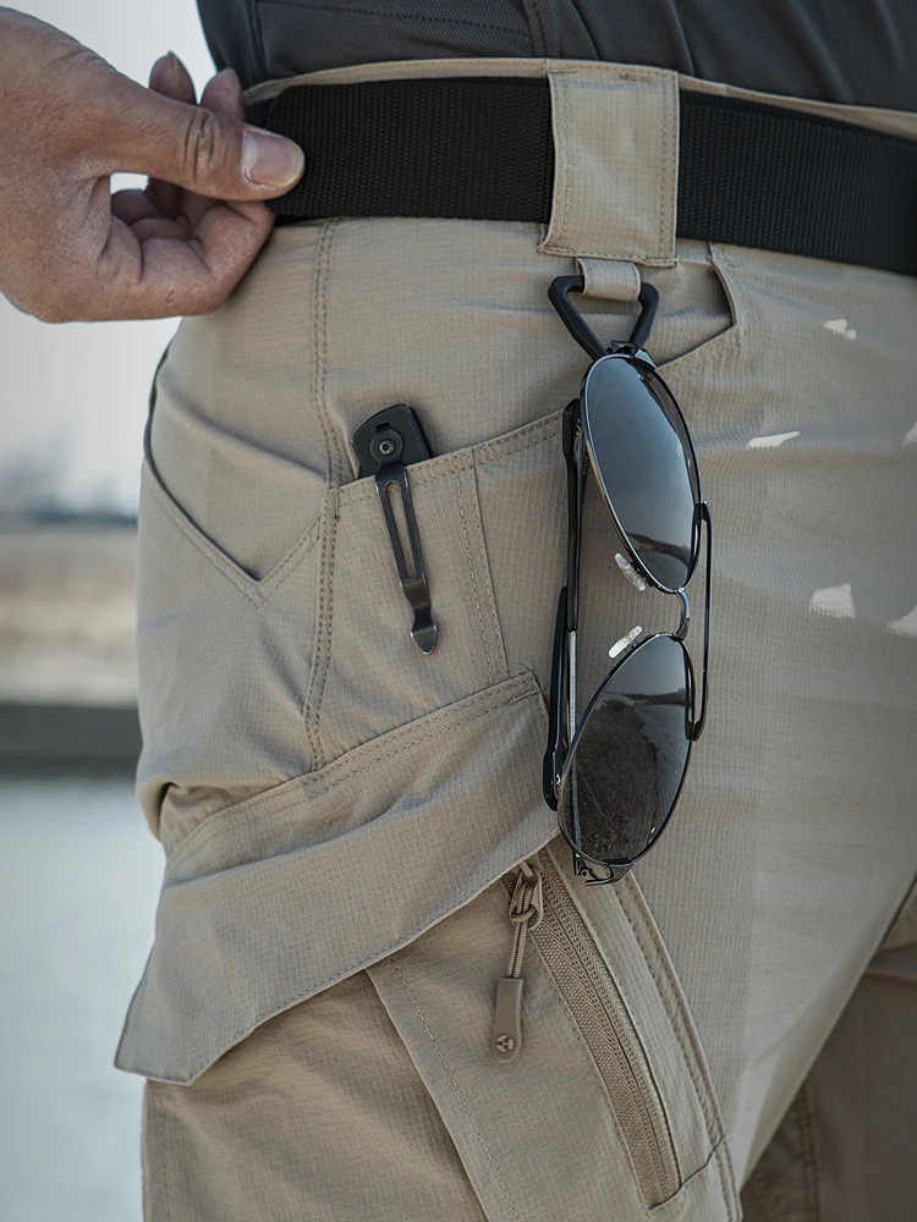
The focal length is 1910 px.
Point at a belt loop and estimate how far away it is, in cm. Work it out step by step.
Location: (613, 163)
Opposite edges: (610, 65), (618, 258)
Apparent span = √((618 − 610)² + (258 − 65)²) = 193 px
Actual span ≈ 5.3 cm
Depth = focal length × actual span / apparent span = 1910 × 5.3 / 193 = 52.5 cm
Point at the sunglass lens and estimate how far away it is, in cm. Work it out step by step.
Location: (629, 754)
Opposite edges: (594, 859), (668, 637)
Apparent span = √((668 − 594)² + (859 − 637)²) = 234 px
Actual span ≈ 6.0 cm
Depth = focal length × actual span / apparent span = 1910 × 6.0 / 234 = 49.0 cm
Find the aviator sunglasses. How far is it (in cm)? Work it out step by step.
Location: (662, 555)
Opposite edges: (618, 878), (642, 286)
Apparent span = √((642 − 618)² + (878 − 286)²) = 592 px
Actual span ≈ 15.2 cm
Depth = focal length × actual span / apparent span = 1910 × 15.2 / 592 = 49.0 cm
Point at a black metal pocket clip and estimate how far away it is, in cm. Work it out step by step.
Location: (391, 472)
Opposite edges: (384, 408), (426, 653)
Apparent span = √((426 − 384)² + (653 − 408)²) = 249 px
Actual span ≈ 6.6 cm
Depth = focal length × actual span / apparent span = 1910 × 6.6 / 249 = 50.6 cm
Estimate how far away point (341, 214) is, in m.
0.53
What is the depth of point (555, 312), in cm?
51.7
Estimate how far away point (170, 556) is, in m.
0.56
